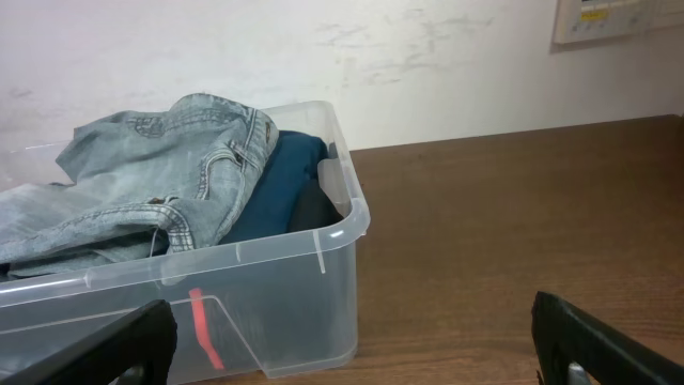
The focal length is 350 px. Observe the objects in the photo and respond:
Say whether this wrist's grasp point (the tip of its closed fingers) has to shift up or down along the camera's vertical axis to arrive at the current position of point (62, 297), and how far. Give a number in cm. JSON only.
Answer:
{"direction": "down", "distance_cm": 2.2}

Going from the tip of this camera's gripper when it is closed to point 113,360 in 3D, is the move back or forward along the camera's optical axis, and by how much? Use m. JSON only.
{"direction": "back", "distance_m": 0.029}

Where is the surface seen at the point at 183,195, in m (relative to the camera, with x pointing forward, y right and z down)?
(0.283, -0.127, 0.003)

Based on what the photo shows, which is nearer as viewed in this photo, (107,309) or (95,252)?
(107,309)

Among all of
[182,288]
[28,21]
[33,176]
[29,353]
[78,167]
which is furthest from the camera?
[28,21]

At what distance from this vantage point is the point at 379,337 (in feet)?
0.928

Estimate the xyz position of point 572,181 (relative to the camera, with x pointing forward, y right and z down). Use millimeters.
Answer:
(453, 307, -13)

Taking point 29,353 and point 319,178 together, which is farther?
point 319,178

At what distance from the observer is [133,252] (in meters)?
0.230

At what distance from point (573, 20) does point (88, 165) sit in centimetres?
67.9

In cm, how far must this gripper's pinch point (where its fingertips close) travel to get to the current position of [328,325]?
15.3

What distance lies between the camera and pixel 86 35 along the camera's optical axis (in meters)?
0.547

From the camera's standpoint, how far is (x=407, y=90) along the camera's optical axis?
1.913 feet

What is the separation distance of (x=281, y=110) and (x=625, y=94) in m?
0.574

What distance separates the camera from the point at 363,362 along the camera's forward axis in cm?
26.6

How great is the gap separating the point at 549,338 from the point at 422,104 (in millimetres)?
555

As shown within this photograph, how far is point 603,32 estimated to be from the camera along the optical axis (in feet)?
1.723

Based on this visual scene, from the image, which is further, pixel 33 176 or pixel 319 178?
pixel 33 176

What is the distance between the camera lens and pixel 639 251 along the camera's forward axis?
329 millimetres

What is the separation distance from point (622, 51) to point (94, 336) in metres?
0.730

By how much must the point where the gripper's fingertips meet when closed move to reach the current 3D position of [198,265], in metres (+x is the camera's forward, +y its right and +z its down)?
(0.092, -0.076, 0.006)

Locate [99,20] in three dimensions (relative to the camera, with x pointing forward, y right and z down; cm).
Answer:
(53.8, -37.4, -26.7)

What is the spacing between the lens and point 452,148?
585 millimetres

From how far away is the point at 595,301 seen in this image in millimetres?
287

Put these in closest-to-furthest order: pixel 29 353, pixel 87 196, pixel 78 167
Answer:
pixel 29 353 → pixel 87 196 → pixel 78 167

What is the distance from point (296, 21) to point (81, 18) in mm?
335

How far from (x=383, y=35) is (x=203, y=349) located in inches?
19.51
